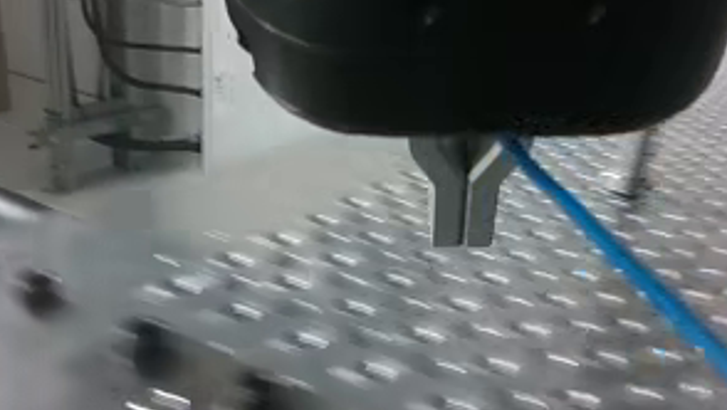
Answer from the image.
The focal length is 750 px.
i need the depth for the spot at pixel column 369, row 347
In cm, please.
18
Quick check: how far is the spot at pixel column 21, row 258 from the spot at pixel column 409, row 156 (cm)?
16
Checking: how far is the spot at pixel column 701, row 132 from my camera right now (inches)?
16
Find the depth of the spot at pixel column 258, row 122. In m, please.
1.66
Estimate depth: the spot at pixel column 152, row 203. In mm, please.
243
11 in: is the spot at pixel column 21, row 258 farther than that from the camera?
no
